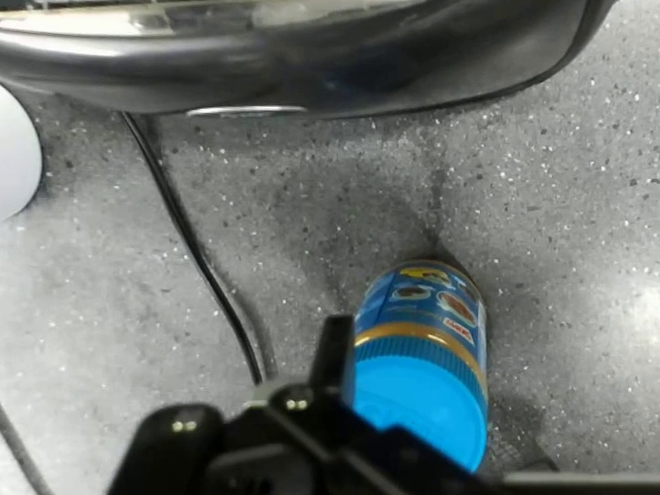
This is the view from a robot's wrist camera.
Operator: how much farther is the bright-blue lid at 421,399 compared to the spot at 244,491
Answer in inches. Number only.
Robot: 5.4
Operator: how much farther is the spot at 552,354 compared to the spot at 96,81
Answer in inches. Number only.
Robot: 6.3
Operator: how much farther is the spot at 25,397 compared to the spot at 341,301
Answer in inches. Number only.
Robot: 3.0
